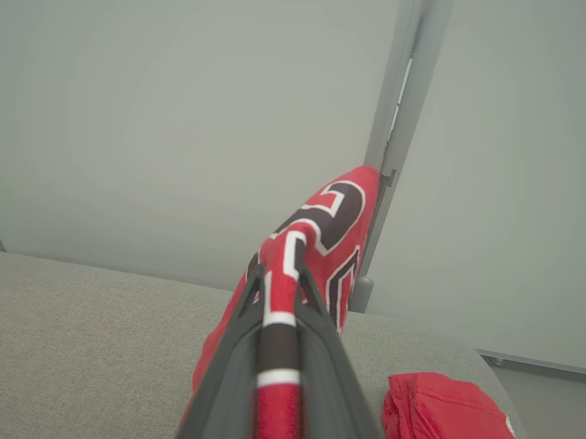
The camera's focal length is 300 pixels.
**Question:** What's the distance to point (442,219) from the camera position (centimeters)? No need to be exact. Reply in plain English.
**Answer:** The z-distance from the camera to point (442,219) is 61 cm.

**Question:** Depth-wise, point (335,28) or point (187,161): which comes first? Reply in plain English.
**Answer:** Out of point (335,28) and point (187,161), closest to the camera is point (335,28).

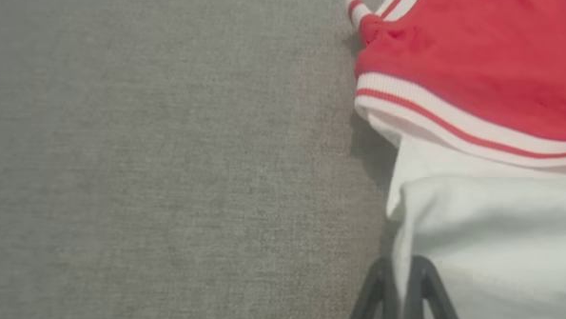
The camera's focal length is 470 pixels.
**Question:** What's the distance to point (33,103) from the camera position (centimeters)? No need to be exact. Reply in plain English.
**Answer:** The z-distance from the camera to point (33,103) is 19 cm.

**Question:** Depth-wise, the sleeve at (563,272) or point (127,313): which comes first? Reply in plain English.
**Answer:** Out of the sleeve at (563,272) and point (127,313), closest to the camera is the sleeve at (563,272).

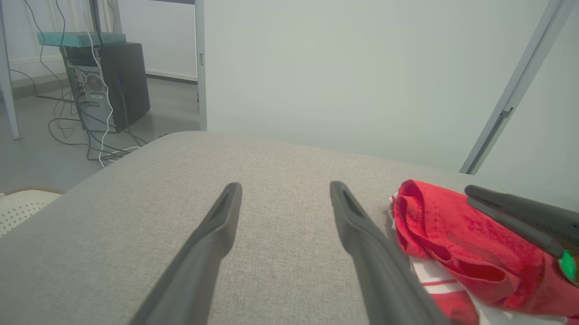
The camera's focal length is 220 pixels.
**Question:** What's the distance to the garment at (456,239) from the camera position (centimeters)? No need to be exact. Reply in plain English.
**Answer:** The z-distance from the camera to the garment at (456,239) is 23 cm.

**Question:** Depth-wise, point (478,43) or point (489,312): which comes first? Reply in plain English.
**Answer:** Out of point (478,43) and point (489,312), closest to the camera is point (489,312).

